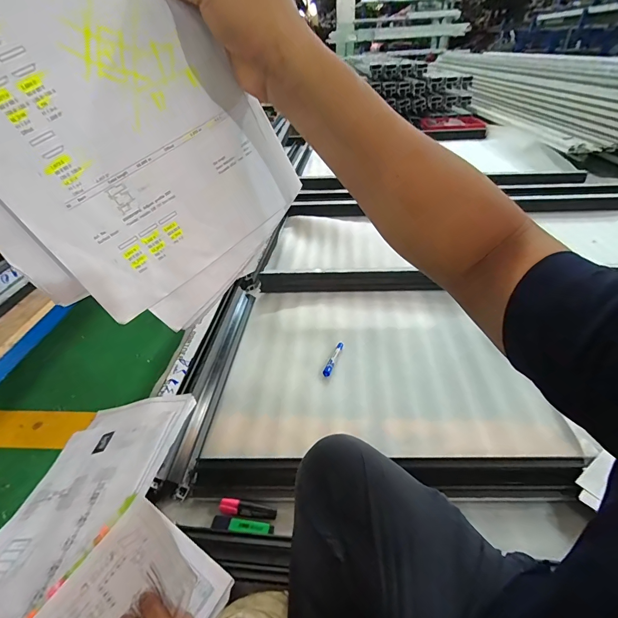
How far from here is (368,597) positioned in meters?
0.43

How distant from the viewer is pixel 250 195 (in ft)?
1.16

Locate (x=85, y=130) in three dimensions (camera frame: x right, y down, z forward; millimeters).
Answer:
(-166, -132, 267)

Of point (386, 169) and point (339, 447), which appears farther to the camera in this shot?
point (339, 447)

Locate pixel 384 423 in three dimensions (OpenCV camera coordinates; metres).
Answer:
(0.177, 0.268, 0.843)

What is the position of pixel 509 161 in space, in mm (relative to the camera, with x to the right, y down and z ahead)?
(1341, -985, 2403)

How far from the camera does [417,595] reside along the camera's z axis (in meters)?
0.42

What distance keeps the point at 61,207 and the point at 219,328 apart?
2.721 ft

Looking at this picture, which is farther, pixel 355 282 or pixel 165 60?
pixel 355 282

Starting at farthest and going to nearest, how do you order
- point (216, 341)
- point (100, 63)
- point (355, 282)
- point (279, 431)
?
point (355, 282) → point (216, 341) → point (279, 431) → point (100, 63)

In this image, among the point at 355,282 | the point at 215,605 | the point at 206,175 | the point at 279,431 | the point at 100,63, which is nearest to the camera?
the point at 100,63

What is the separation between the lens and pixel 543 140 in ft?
7.28

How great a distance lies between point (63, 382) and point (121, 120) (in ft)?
3.08

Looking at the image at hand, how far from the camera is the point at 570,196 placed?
5.332 ft

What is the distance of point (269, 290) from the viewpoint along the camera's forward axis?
1.27 meters

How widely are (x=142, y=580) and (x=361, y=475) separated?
33.5 cm

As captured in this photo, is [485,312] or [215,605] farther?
[215,605]

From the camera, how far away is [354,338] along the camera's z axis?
1070mm

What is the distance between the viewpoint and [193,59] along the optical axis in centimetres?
29.0

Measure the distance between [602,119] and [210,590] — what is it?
2.88m

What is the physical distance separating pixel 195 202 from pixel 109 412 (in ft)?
2.43

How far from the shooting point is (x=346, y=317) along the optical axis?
112.7 cm

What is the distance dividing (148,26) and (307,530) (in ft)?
1.90
